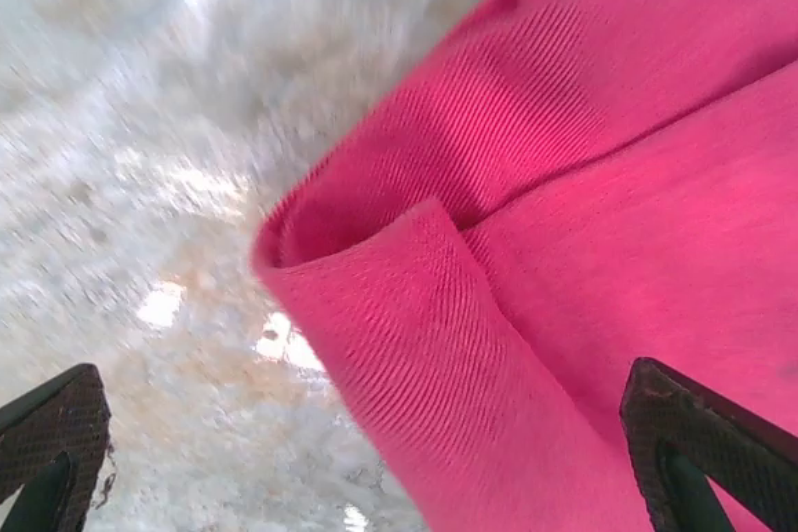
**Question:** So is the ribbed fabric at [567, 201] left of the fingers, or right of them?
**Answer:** right

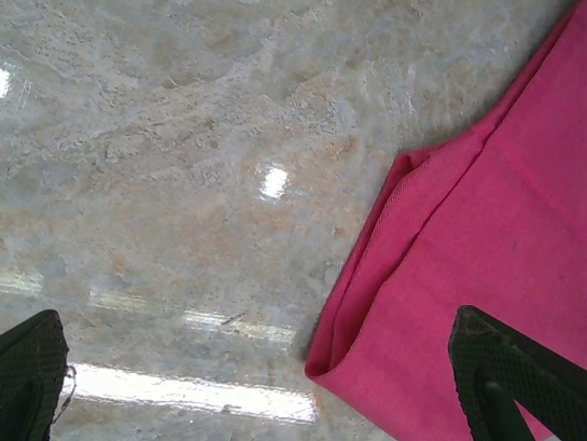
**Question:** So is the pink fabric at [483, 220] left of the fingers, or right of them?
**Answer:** right

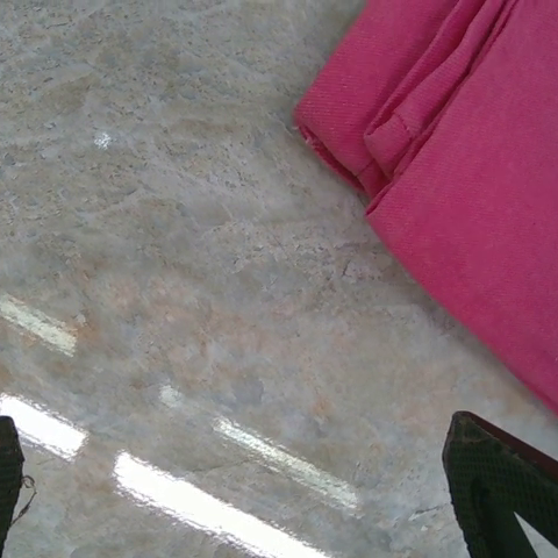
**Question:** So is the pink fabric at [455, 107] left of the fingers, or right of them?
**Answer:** right

